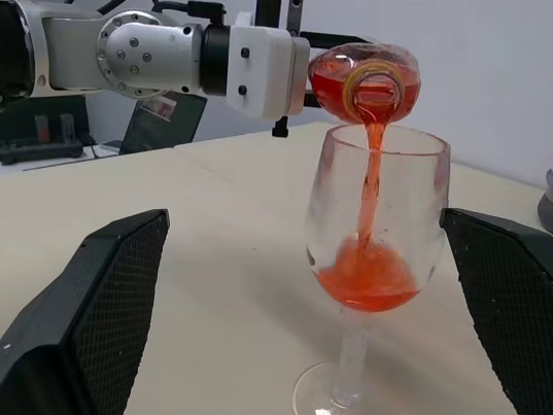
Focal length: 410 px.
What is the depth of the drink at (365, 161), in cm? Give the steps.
Physical size ~ 13.5 cm
Opposite edges: (365, 45), (365, 311)
Apparent size = 311 - 45 = 266 px
Depth = focal length * physical size / apparent size = 410 * 13.5 / 266 = 20.8 cm
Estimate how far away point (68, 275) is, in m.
0.07
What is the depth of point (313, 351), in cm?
30.3
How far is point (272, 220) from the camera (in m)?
0.49
